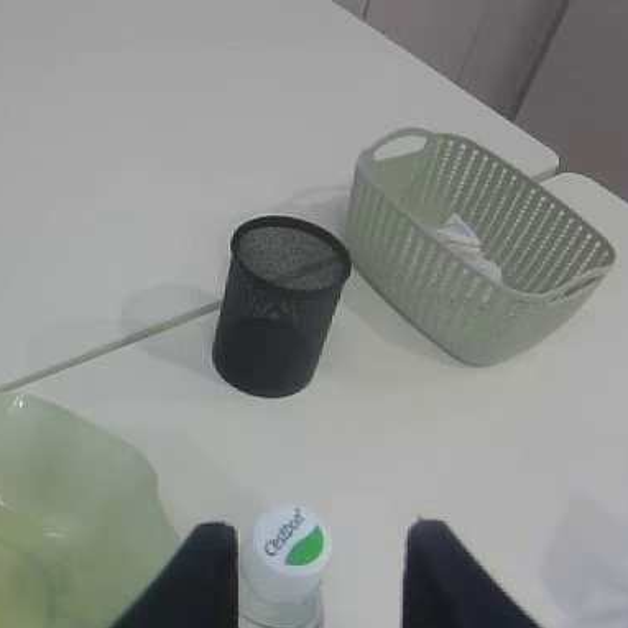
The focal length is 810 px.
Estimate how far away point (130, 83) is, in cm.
86.2
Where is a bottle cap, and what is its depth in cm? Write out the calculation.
Position in the image: (285, 559)
Edges: (269, 599), (304, 508)
Span in the image = √((304 − 269)² + (599 − 508)²) = 97 px
Physical span ≈ 3.5 cm
Distance = focal length × physical span ÷ span in the image = 810 × 3.5 ÷ 97 = 29.2 cm
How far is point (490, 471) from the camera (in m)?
0.589
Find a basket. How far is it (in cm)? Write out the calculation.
Position in the image: (553, 255)
Edges: (358, 160), (563, 323)
Span in the image = √((563 − 358)² + (323 − 160)²) = 262 px
Physical span ≈ 21.4 cm
Distance = focal length × physical span ÷ span in the image = 810 × 21.4 ÷ 262 = 66.2 cm
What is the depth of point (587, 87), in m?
2.017
